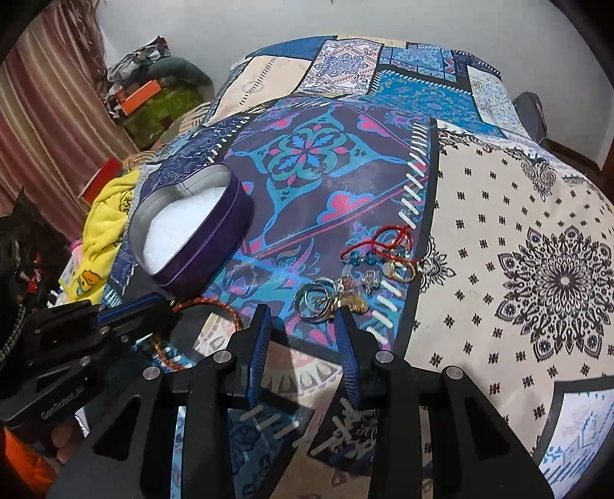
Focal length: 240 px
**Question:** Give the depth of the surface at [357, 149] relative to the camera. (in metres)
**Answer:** 0.167 metres

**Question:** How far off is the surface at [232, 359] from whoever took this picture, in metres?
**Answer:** 0.074 metres

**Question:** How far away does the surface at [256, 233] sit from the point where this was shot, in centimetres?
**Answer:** 16.3 centimetres

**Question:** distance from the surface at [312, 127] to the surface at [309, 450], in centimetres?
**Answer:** 23.8 centimetres

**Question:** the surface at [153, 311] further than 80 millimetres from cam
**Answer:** Yes

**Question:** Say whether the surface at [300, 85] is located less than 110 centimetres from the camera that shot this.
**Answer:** Yes

